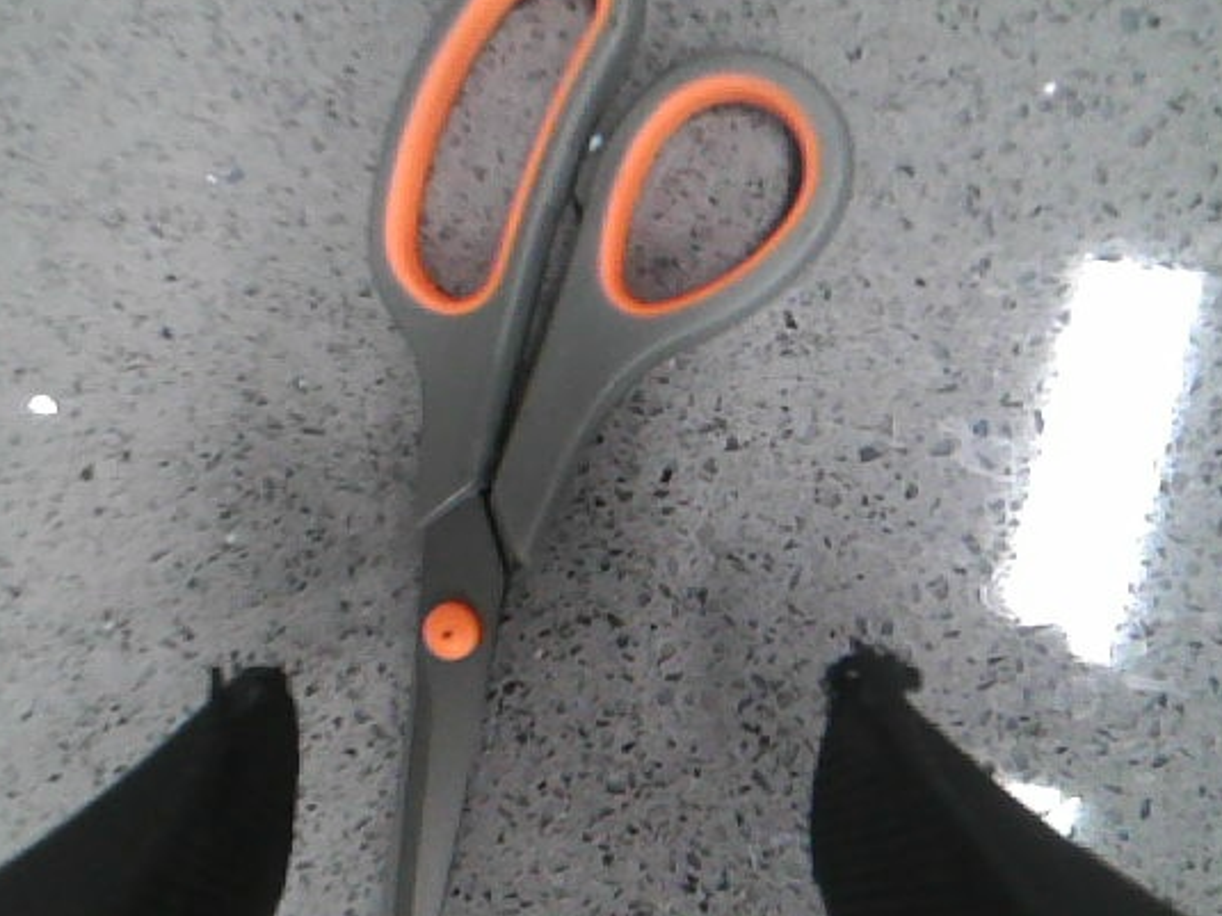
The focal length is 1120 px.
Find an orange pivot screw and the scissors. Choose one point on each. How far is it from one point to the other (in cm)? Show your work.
Orange pivot screw: at (451, 627), depth ~ 19.6 cm
Scissors: at (521, 382), depth ~ 19.7 cm
Difference across the image ~ 4.4 cm
Depth difference = 19.7 - 19.6 = 0.1 cm
Distance = sqrt(difference across the image**2 + depth difference**2) = sqrt(4.4**2 + 0.1**2) = 4.4 cm
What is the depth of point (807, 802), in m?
0.192
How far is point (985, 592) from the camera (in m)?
0.186
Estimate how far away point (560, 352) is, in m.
0.192
